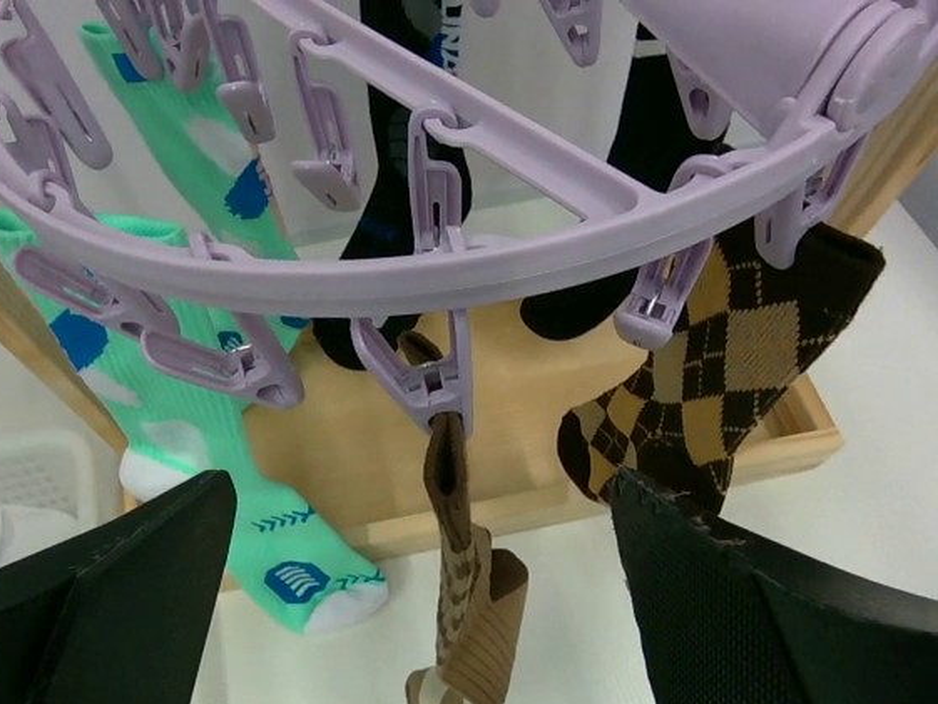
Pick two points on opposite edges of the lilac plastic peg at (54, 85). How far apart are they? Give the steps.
Real size ~ 1.8 cm
Edges: (33, 98), (71, 76)
Size in pixels = sqrt((71 - 33)**2 + (98 - 76)**2) = 44 px
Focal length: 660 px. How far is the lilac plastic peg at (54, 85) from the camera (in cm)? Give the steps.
Depth = focal length * real size / size in pixels = 660 * 1.8 / 44 = 27.0 cm
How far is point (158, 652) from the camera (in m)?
0.108
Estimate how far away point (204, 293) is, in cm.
15.8
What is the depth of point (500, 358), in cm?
61.1
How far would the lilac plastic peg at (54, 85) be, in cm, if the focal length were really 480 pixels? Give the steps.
Depth = focal length * real size / size in pixels = 480 * 1.8 / 44 = 19.6 cm
